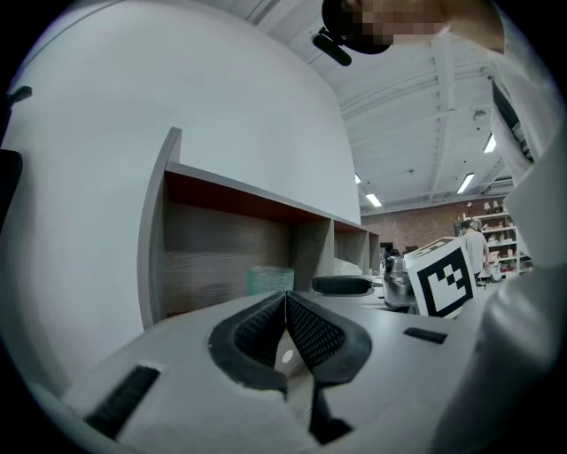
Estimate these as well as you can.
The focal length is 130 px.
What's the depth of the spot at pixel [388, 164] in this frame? I'd say 89.1 in.
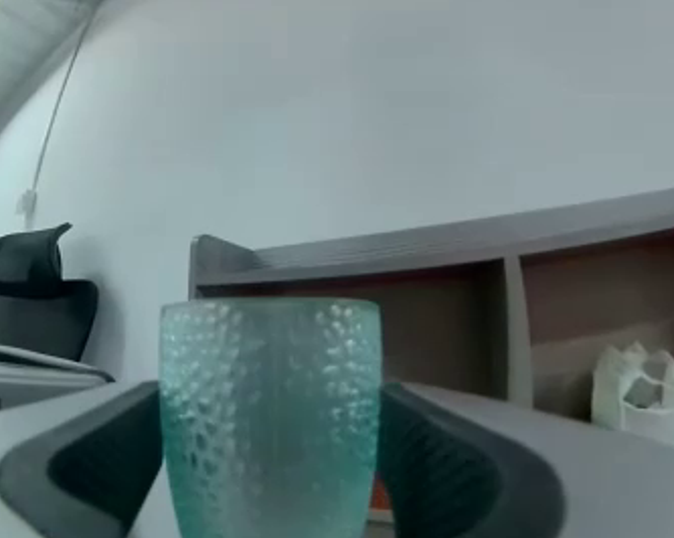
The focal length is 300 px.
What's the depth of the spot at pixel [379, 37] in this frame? I'd say 17.5 in.
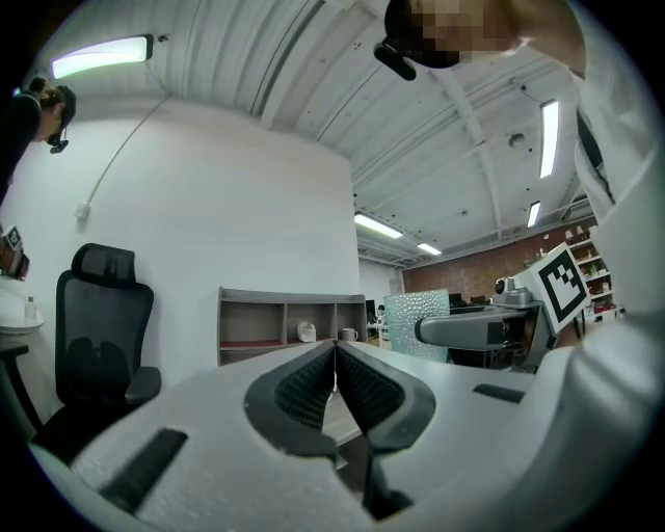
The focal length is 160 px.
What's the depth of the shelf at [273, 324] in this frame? I'd say 31.9 in.
